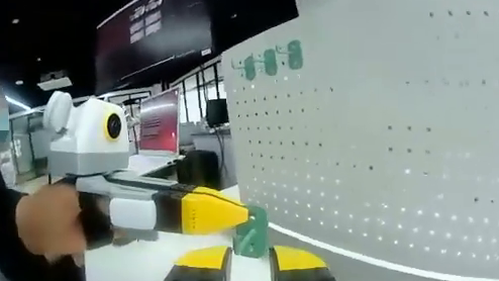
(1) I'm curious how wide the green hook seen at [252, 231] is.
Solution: Best guess: 2.4 centimeters.
